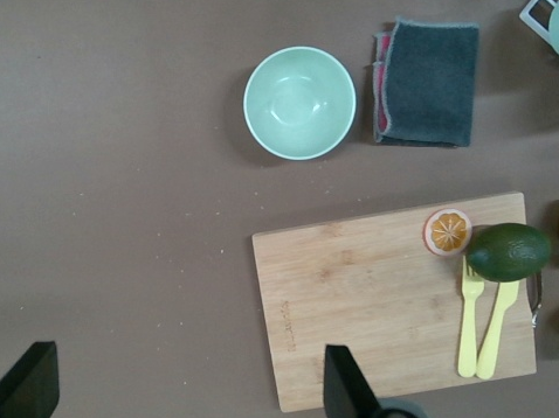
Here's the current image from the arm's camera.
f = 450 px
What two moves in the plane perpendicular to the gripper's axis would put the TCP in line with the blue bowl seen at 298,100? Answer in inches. right by 3.9 in; up by 4.8 in
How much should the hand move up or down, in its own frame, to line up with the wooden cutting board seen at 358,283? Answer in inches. down by 3.8 in
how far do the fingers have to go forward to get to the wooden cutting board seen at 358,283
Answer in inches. about 14.9 in
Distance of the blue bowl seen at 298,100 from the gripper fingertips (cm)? about 40.7 cm
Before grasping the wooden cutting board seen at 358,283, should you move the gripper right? yes
